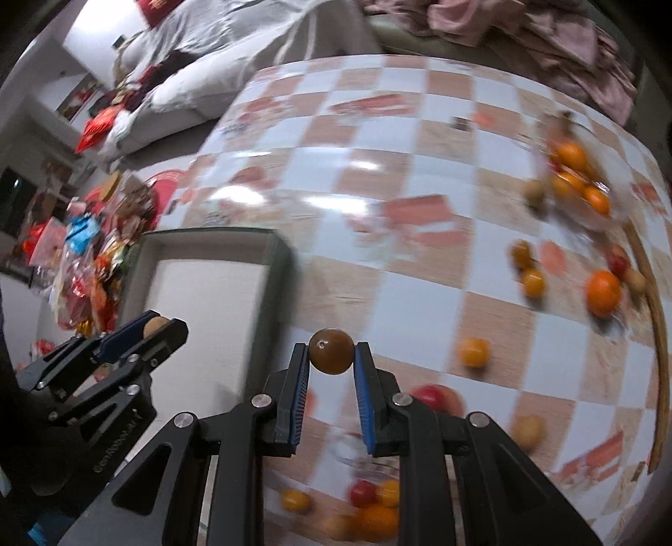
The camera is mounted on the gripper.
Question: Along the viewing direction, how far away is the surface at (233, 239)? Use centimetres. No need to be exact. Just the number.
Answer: 23

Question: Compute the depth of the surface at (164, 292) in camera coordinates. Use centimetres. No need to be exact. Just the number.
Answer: 26

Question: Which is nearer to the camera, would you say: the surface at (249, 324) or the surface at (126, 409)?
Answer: surface at (126, 409)

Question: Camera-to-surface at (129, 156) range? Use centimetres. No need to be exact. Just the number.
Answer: 173

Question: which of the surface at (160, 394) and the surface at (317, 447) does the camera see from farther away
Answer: surface at (160, 394)

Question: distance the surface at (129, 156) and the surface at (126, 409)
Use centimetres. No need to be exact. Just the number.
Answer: 284

